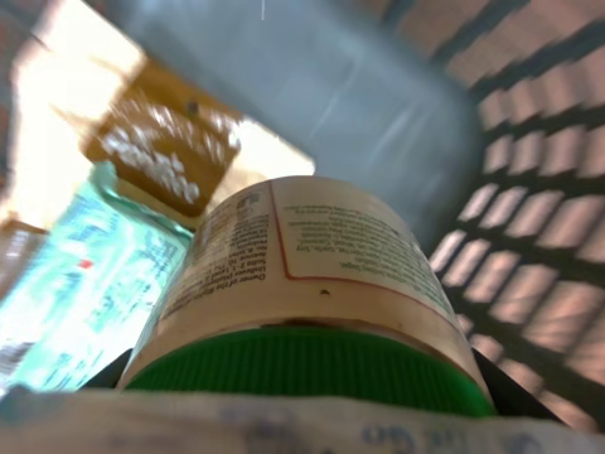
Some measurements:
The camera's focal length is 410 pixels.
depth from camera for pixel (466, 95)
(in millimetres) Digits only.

239

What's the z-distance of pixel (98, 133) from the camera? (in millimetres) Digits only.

205

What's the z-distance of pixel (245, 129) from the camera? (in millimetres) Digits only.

237

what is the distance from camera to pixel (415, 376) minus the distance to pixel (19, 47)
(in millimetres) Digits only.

-121

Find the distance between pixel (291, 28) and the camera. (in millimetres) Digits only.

244

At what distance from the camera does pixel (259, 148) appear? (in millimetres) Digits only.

241

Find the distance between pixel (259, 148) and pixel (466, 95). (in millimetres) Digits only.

124

